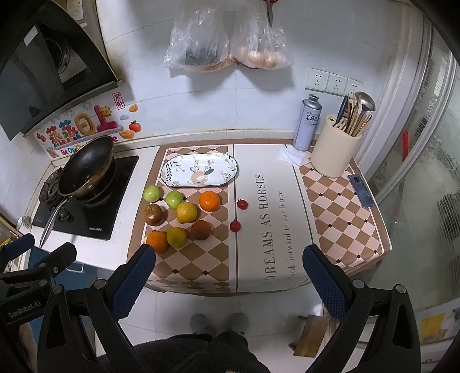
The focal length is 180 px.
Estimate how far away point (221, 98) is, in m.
0.600
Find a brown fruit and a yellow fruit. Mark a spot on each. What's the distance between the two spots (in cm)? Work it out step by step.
Brown fruit: at (200, 231), depth ~ 46.7 cm
Yellow fruit: at (186, 211), depth ~ 49.4 cm
Offset in the image plane ~ 6.7 cm
Depth offset = 49.4 - 46.7 = 2.7 cm
Distance = sqrt(offset in the image plane**2 + depth offset**2) = sqrt(6.7**2 + 2.7**2) = 7.2 cm
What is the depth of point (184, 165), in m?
0.659
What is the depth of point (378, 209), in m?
0.512
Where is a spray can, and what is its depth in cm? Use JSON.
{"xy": [310, 110], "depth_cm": 54.0}
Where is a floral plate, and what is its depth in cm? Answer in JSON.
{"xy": [210, 169], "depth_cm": 64.3}
